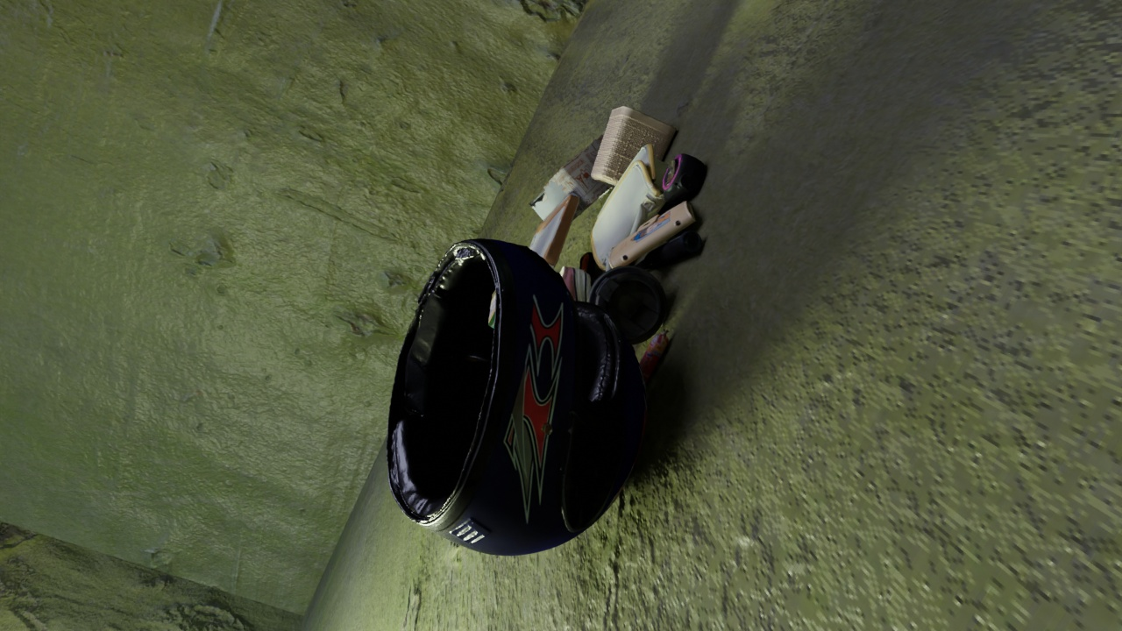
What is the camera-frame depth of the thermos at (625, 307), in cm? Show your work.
Edges: (604, 272), (660, 327)
True size parallel to the image plane ≈ 9.6 cm
Size in the image = √((660 - 604)² + (327 - 272)²) = 78 px
Focal length ≈ 800 px
Distance = focal length · true size / size in the image = 800 · 9.6 / 78 = 98.5 cm
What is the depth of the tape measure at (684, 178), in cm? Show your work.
Edges: (694, 157), (663, 210)
True size parallel to the image plane ≈ 7.9 cm
Size in the image = √((694 - 663)² + (210 - 157)²) = 61 px
Distance = focal length · true size / size in the image = 800 · 7.9 / 61 = 103.6 cm
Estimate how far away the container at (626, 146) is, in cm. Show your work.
Edges: (636, 110), (610, 185)
True size parallel to the image plane ≈ 12.1 cm
Size in the image = √((636 - 610)² + (185 - 110)²) = 79 px
Distance = focal length · true size / size in the image = 800 · 12.1 / 79 = 122.5 cm
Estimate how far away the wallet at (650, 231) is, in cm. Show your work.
Edges: (606, 267), (692, 207)
True size parallel to the image plane ≈ 13.0 cm
Size in the image = √((692 - 606)² + (267 - 207)²) = 105 px
Distance = focal length · true size / size in the image = 800 · 13.0 / 105 = 99.0 cm
